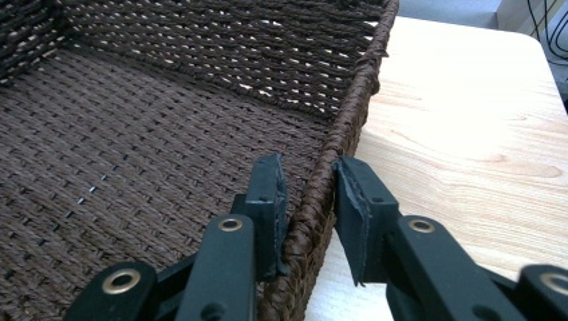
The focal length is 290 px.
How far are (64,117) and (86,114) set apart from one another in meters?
0.019

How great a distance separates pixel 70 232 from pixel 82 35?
25.3 centimetres

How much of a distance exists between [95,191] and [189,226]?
89 mm

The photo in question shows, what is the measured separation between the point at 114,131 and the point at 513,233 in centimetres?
34.2

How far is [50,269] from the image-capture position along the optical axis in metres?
0.193

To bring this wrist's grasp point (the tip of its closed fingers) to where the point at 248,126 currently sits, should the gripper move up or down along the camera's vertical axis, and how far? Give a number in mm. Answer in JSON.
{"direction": "up", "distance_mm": 38}

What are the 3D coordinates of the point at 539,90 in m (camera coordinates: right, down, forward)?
(0.276, -0.076, 0.312)

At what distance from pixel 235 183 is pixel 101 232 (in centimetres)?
10.2

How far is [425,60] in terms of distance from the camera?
0.350 metres

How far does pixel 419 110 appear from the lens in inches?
11.63

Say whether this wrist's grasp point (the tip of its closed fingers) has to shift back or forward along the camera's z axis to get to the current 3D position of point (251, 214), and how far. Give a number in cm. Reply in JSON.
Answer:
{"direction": "back", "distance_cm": 3.5}

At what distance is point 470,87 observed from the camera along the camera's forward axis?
316mm

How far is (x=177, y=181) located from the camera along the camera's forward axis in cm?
23.5

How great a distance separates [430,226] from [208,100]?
259mm

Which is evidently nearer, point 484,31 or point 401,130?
point 401,130

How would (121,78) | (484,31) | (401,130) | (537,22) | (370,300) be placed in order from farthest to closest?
1. (537,22)
2. (484,31)
3. (121,78)
4. (401,130)
5. (370,300)

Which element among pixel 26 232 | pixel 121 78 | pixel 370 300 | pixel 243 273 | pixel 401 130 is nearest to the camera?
pixel 243 273

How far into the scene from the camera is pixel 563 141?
266 mm

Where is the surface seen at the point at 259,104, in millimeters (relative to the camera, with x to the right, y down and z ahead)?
(-24, -54, 286)

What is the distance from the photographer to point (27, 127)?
27.1 centimetres

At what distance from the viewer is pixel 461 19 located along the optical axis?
161.1 cm

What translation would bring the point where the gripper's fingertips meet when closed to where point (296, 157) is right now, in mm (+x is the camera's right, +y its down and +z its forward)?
(2, -9, 131)

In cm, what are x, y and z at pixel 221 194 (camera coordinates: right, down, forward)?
(-4.8, 2.7, 22.5)

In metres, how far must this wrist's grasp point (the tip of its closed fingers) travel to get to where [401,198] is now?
0.148

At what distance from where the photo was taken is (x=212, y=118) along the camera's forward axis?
0.277 m

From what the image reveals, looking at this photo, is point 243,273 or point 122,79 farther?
point 122,79
